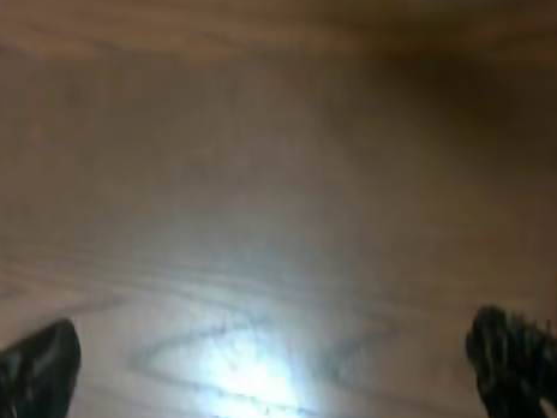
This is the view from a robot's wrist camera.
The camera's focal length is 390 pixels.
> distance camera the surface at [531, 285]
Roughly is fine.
251 millimetres
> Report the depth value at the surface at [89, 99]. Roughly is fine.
272 millimetres
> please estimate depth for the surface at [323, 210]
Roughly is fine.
261 millimetres
